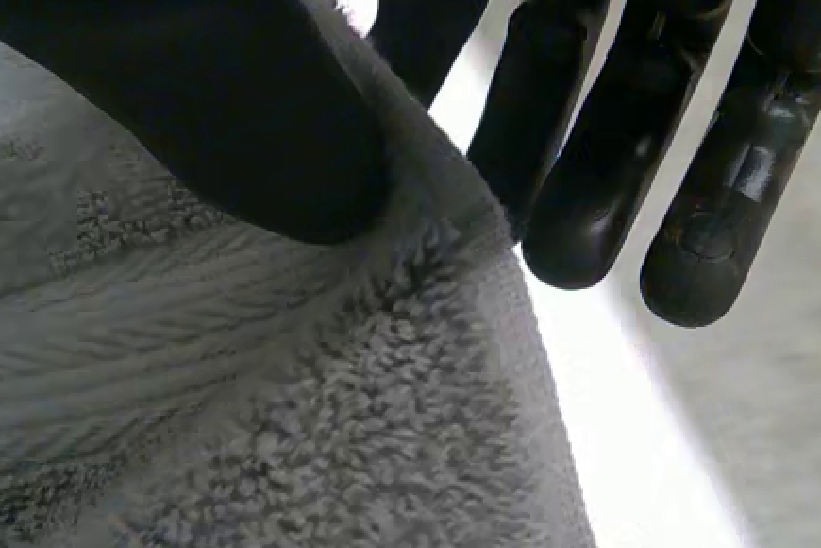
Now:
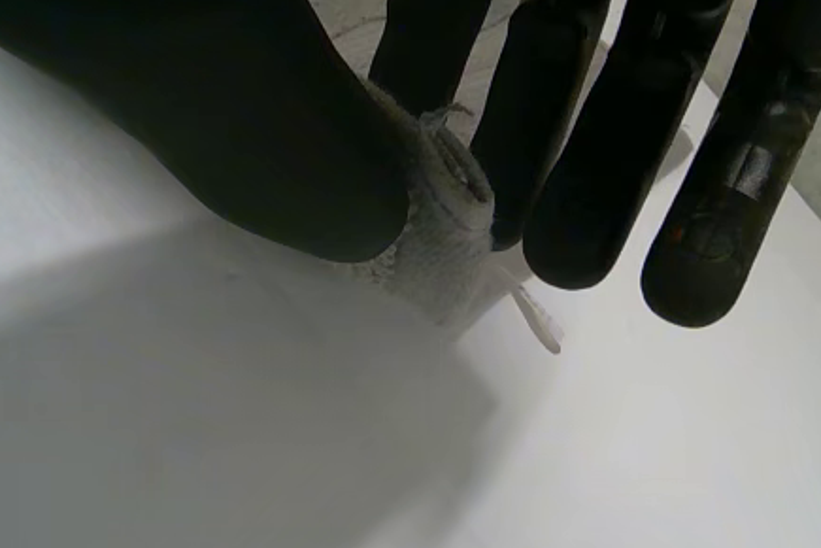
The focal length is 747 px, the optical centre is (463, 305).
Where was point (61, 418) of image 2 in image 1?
out of view
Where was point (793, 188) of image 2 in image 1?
[697, 408]
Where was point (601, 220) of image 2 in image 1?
moved
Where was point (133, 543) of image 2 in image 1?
out of view
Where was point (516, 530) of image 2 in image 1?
out of view
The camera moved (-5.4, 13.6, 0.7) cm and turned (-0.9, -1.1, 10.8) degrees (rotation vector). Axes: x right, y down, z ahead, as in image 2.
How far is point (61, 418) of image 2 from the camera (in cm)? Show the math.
In image 1: out of view, so can't triangulate
Depth by eye: about 13.4 cm
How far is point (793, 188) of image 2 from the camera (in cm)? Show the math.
In image 1: (697, 408)
Lens distortion: small
Corrected for the turn = (697, 408) rotated by (0.9, 1.1, -10.8) degrees = (727, 350)
Shift in y = 350 - 188 = 162 px
Pixels from centre = 350 - 305 = 45 px
Depth = (focal length * move down - pixels from centre * move ahead) / shift = (747 * 13.6 - 45 * 0.7) / 162 = (10159.2 - 31.5) / 162 = 10127.7 / 162 = 62.5 cm
